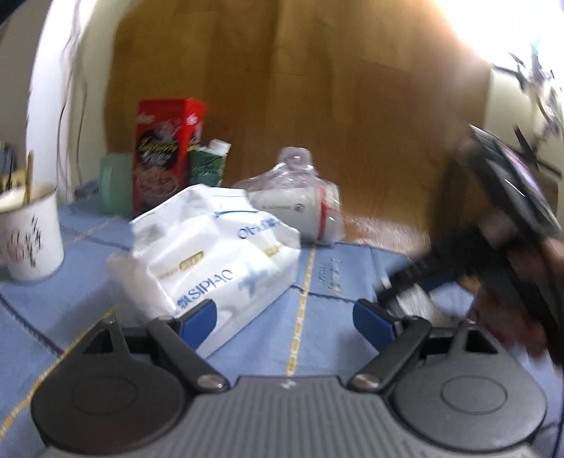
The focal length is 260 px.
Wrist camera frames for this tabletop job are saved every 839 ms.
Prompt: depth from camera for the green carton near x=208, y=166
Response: About 33.5 cm

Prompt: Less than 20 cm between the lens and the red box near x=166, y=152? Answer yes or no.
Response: No

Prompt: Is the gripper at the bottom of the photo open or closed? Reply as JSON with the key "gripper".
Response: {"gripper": "open"}

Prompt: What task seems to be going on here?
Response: Robot grippers seem to be picking up or tidying items on a table.

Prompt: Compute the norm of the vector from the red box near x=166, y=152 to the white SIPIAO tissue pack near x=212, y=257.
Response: About 23.5 cm

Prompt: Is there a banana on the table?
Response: No, there is no banana in view.

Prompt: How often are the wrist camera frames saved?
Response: Every 839 ms

